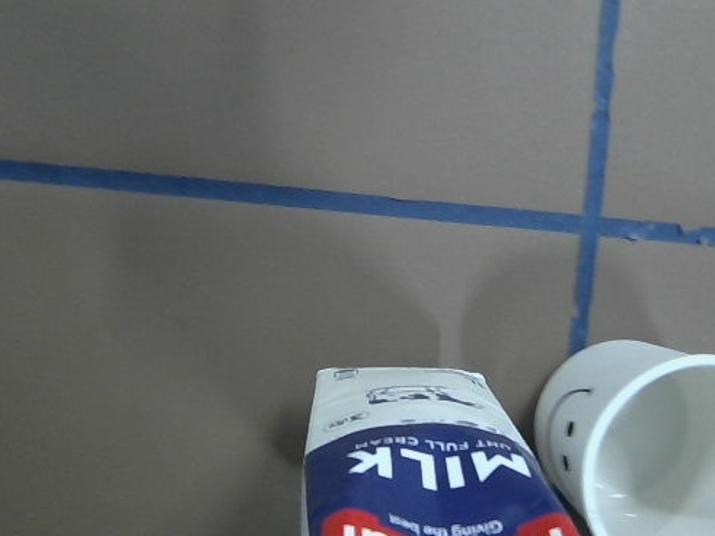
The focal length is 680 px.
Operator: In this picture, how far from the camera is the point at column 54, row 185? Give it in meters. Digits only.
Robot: 0.337
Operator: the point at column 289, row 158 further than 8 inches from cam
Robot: yes
